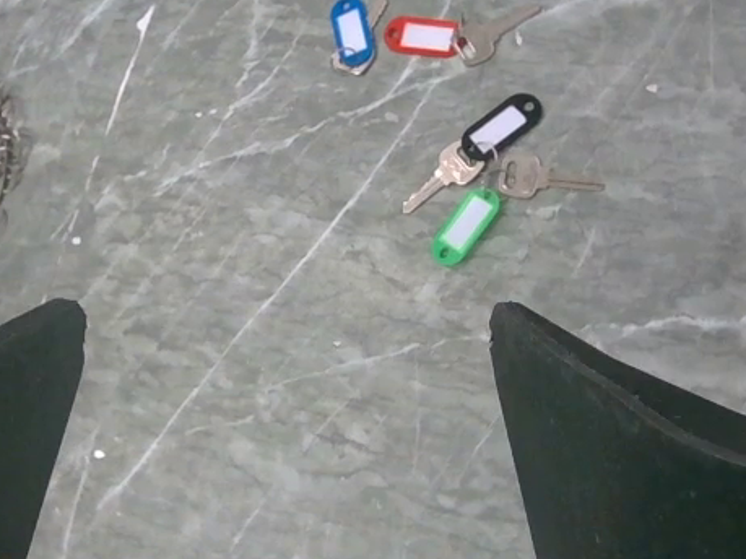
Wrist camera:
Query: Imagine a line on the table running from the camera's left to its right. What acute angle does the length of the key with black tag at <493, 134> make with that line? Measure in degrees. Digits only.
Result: 35
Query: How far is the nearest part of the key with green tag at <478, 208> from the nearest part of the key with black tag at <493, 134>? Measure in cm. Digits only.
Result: 2
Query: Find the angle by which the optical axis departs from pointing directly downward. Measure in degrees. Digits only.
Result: 18
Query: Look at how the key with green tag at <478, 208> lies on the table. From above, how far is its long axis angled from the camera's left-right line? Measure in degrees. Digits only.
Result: 50
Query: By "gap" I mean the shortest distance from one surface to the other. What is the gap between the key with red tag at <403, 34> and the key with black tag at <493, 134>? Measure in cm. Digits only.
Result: 5
